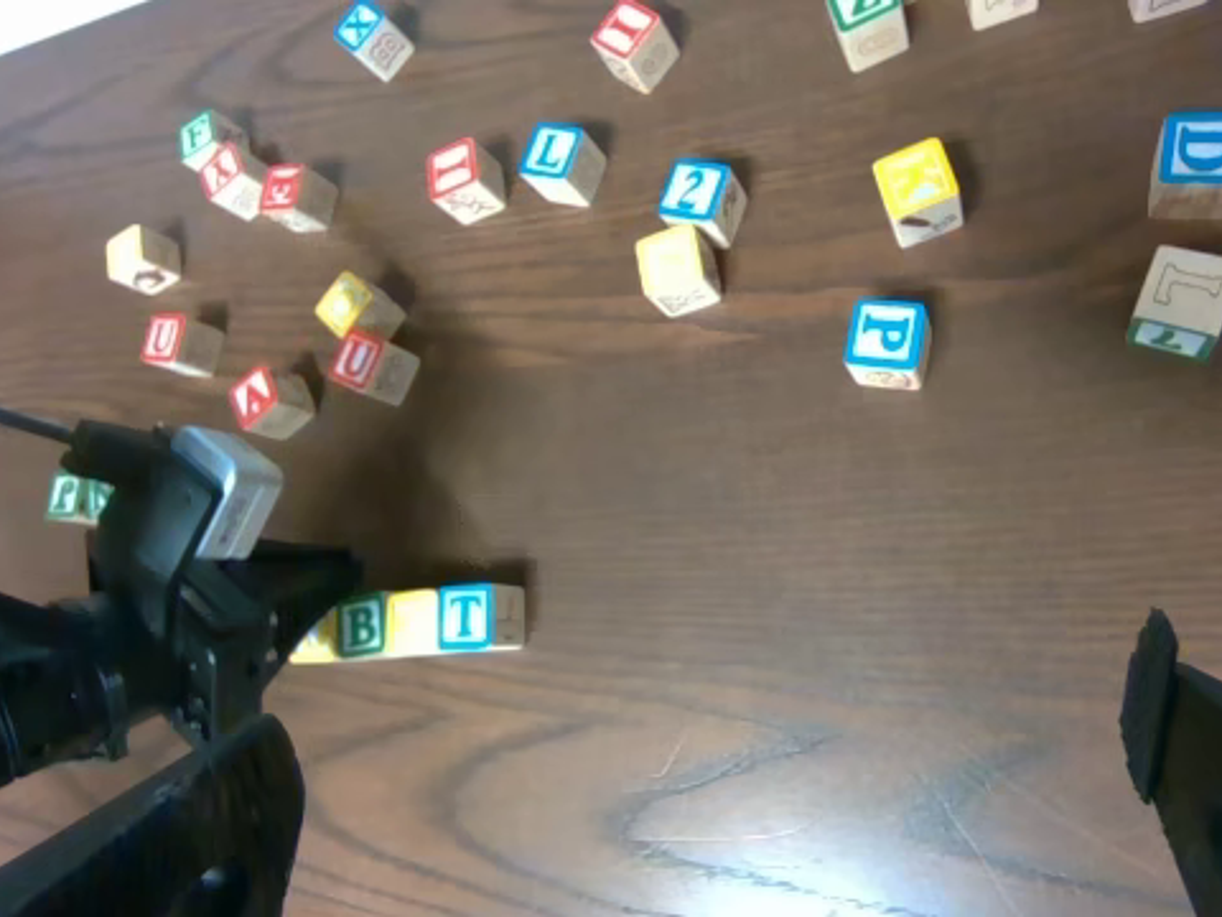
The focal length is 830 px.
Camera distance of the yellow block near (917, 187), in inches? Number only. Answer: 13.8
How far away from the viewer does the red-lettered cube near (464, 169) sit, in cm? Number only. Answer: 44.5
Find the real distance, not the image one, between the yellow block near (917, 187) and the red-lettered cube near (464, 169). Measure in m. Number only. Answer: 0.241
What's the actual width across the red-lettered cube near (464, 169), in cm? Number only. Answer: 4.2
